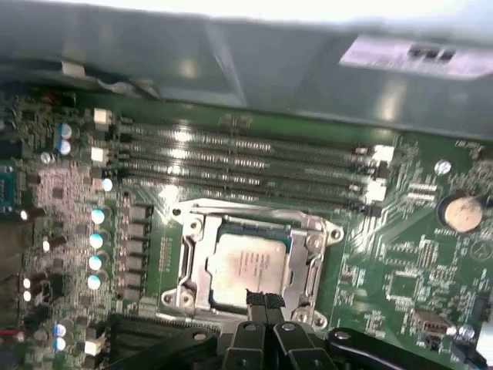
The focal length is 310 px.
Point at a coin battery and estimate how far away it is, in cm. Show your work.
Pixel: (461, 212)
Endpoints: (450, 227), (477, 200)
Size in the image = sqrt((477 - 450)**2 + (227 - 200)**2) = 38 px
Real size ~ 2.1 cm
Distance = focal length * real size / size in the image = 310 * 2.1 / 38 = 17.1 cm
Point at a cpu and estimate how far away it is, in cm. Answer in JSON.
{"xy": [245, 266], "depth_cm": 17.8}
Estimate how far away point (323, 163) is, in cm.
17.3
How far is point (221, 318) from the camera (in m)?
0.187
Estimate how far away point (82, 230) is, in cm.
18.9
